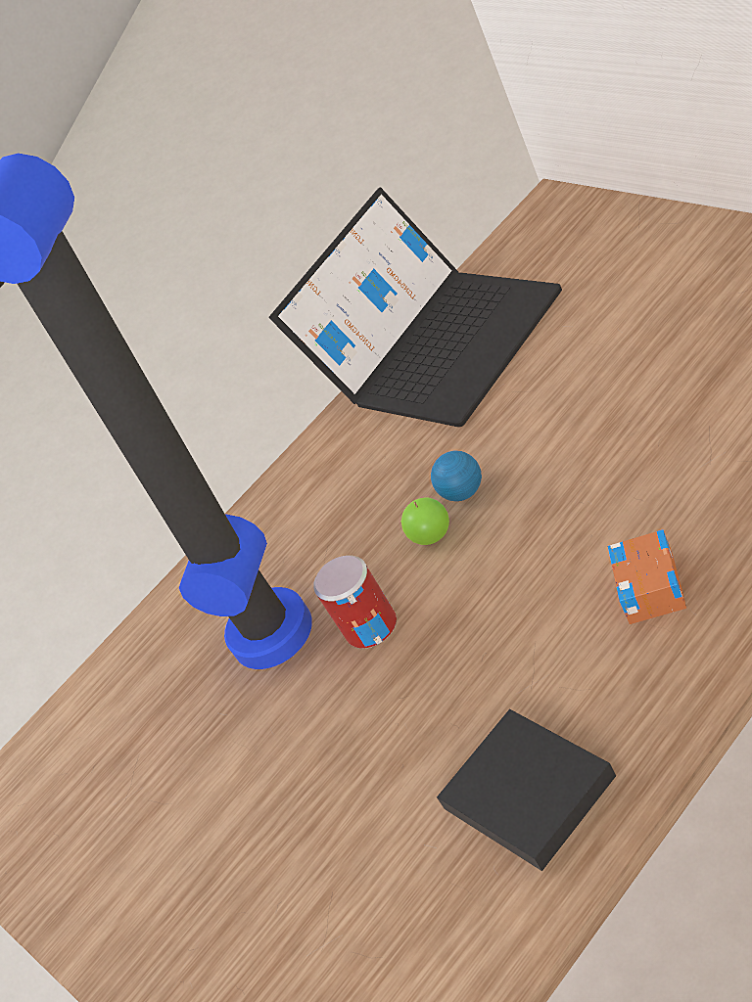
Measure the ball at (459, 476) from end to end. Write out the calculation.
Real size ≈ 6.8 cm
Edge pixels: (431, 476), (481, 476)
Size in the image = 481 - 431 = 50 px
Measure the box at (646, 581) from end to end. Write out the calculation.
Real size ≈ 10.0 cm
Edge pixels: (634, 538), (656, 615)
Size in the image = sqrt((656 - 634)^2 + (615 - 538)^2) = 80 px
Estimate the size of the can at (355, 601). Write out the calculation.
Real size ≈ 12.6 cm
Edge pixels: (329, 561), (382, 641)
Size in the image = sqrt((382 - 329)^2 + (641 - 561)^2) = 96 px
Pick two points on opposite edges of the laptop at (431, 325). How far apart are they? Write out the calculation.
Real size ≈ 34.6 cm
Edge pixels: (326, 249), (500, 375)
Size in the image = sqrt((500 - 326)^2 + (375 - 249)^2) = 215 px
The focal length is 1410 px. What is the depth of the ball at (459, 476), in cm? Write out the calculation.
Depth = focal length * real size / size in the image = 1410 * 6.8 / 50 = 191.8 cm
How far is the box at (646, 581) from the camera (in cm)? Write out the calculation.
Depth = focal length * real size / size in the image = 1410 * 10.0 / 80 = 176.2 cm
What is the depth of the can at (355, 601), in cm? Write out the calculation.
Depth = focal length * real size / size in the image = 1410 * 12.6 / 96 = 185.1 cm
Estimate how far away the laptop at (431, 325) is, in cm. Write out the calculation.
Depth = focal length * real size / size in the image = 1410 * 34.6 / 215 = 226.9 cm
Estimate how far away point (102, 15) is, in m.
5.837
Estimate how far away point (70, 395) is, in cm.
419.0
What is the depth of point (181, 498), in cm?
169.7
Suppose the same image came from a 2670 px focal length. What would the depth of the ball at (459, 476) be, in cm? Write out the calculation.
Depth = focal length * real size / size in the image = 2670 * 6.8 / 50 = 363.1 cm
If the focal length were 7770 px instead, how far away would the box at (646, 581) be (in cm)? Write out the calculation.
Depth = focal length * real size / size in the image = 7770 * 10.0 / 80 = 971.2 cm
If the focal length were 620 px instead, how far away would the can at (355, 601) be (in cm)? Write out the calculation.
Depth = focal length * real size / size in the image = 620 * 12.6 / 96 = 81.4 cm
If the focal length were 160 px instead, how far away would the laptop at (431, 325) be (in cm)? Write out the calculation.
Depth = focal length * real size / size in the image = 160 * 34.6 / 215 = 25.7 cm
